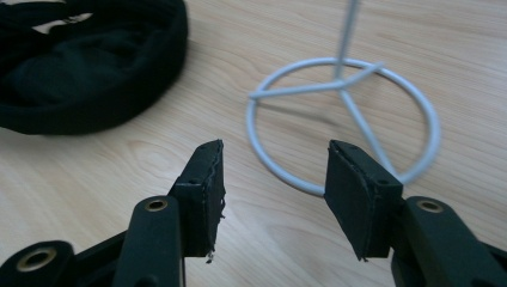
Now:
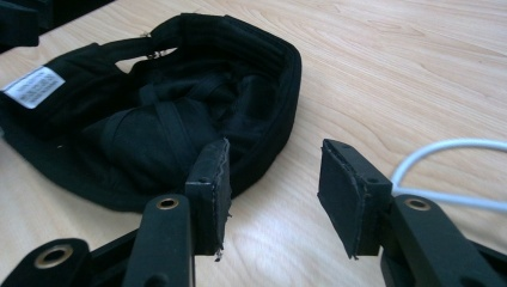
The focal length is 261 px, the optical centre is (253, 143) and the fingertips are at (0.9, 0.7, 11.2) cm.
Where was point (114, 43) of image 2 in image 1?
[23, 4]
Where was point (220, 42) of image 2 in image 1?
[125, 3]
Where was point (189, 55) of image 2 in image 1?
[104, 19]
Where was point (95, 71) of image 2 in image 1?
[5, 27]
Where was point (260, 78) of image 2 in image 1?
[162, 31]
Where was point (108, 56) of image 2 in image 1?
[17, 15]
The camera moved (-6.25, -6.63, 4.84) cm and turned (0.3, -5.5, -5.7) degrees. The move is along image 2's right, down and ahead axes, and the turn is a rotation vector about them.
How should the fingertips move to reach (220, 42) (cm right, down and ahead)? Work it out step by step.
Same point in image 1: (125, 3)
Lens distortion: small
Corrected for the turn = (125, 3) rotated by (-0.3, 5.5, 5.7) degrees = (169, 0)
Shift in x = 169 - 220 = -51 px
Pixels from centre = 169 - 253 = -84 px
Depth = (focal length * move right - pixels from centre * move ahead) / shift = (261 * (-6.25) - (-84) * 4.84) / (-51) = (-1631.25 - (-406.56)) / (-51) = -1224.69 / (-51) = 24.0 cm
Right of the camera = (x - centre x) * depth / focal length = (220 - 253) * 24.0 / 261 = -3.0 cm
Down from the camera = (y - centre y) * depth / focal length = (42 - 143) * 24.0 / 261 = -9.3 cm
Offset = (right, down, depth) - fingertips = (-3.0, -9.3, 24.0) - (0.9, 0.7, 11.2) = (-3.9, -10.0, 12.8) cm
Between the fingers? no
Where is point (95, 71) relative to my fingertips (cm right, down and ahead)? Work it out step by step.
Same point in image 1: (5, 27)
Lens distortion: small
Corrected for the turn = (5, 27) rotated by (-0.3, 5.5, 5.7) degrees = (61, 17)
Shift in y = 17 - 71 = -54 px
Pixels from centre = 17 - 143 = -126 px
Depth = (focal length * move down - pixels from centre * move ahead) / shift = (261 * (-6.63) - (-126) * 4.84) / (-54) = (-1730.43 - (-609.84)) / (-54) = -1120.59 / (-54) = 20.8 cm
Right of the camera: about -12.8 cm
Down from the camera: about -5.8 cm
Offset = (right, down, depth) - fingertips = (-12.8, -5.8, 20.8) - (0.9, 0.7, 11.2) = (-13.7, -6.5, 9.6) cm
Between the fingers? no
